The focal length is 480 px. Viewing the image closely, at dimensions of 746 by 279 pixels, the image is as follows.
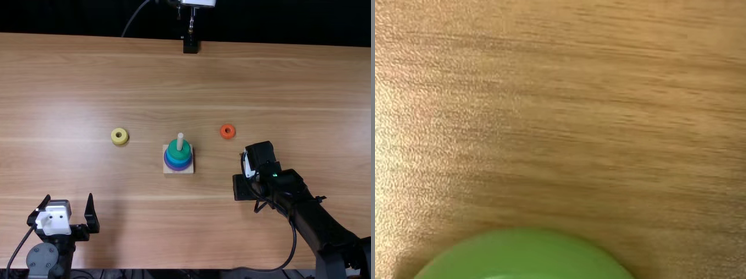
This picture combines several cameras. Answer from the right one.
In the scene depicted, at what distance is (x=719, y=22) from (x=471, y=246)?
0.061m

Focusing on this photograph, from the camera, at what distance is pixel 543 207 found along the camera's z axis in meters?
0.095

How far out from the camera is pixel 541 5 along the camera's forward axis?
0.290 ft

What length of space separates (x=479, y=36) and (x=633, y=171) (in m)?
0.040

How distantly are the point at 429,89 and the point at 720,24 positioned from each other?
0.056 meters

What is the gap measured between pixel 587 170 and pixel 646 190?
1.2 centimetres

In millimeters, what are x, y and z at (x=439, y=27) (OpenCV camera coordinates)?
(-23, -21, 89)

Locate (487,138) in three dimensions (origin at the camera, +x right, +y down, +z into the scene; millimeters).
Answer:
(-14, 0, 93)

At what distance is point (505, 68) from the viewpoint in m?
0.090

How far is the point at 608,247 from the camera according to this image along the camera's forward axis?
9.7cm

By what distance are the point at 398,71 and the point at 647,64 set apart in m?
0.047

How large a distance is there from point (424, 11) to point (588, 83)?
3.4 centimetres

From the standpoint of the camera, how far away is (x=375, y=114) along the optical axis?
91 mm

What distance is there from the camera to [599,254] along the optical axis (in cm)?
9.0

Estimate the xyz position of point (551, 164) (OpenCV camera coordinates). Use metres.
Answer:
(-0.002, 0.005, 0.094)

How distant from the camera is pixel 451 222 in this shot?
0.314 feet

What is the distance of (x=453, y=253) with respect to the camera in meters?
0.086

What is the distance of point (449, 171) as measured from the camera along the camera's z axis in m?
0.094
